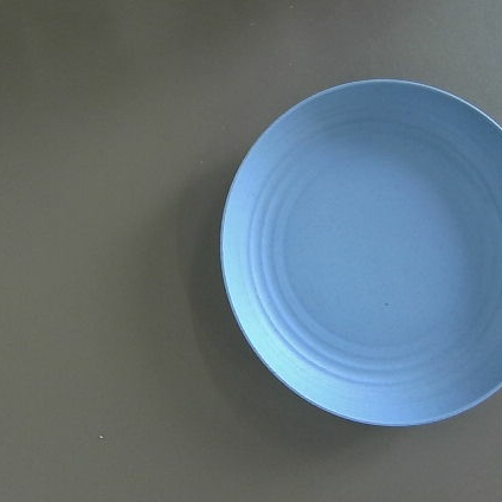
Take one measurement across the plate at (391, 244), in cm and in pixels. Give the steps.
Actual size ~ 22.5 cm
Edge pixels: (389, 81), (389, 424)
Apparent size = 424 - 81 = 343 px
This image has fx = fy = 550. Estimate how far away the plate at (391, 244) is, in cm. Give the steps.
Depth = focal length * actual size / apparent size = 550 * 22.5 / 343 = 36.1 cm
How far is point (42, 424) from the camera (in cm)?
35.5
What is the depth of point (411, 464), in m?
0.37
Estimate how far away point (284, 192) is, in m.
0.38
